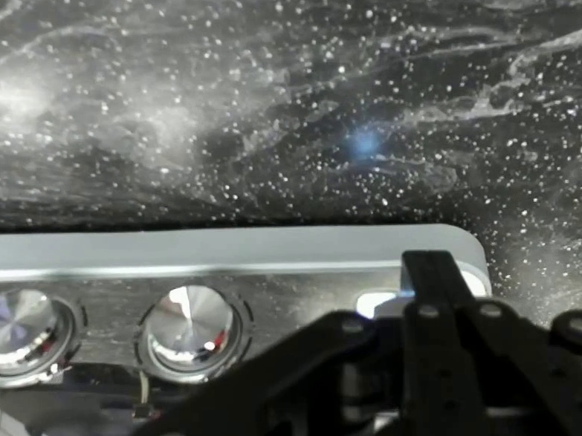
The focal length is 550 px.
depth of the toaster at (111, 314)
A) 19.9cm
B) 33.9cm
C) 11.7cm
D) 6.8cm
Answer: A
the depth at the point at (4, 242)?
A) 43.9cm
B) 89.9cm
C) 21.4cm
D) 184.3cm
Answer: C
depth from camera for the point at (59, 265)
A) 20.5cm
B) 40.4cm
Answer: A
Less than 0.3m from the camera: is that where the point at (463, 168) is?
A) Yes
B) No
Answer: A
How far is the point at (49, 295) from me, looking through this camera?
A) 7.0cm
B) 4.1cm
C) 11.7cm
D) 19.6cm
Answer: D
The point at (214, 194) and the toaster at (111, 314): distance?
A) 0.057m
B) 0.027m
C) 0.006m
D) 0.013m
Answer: A
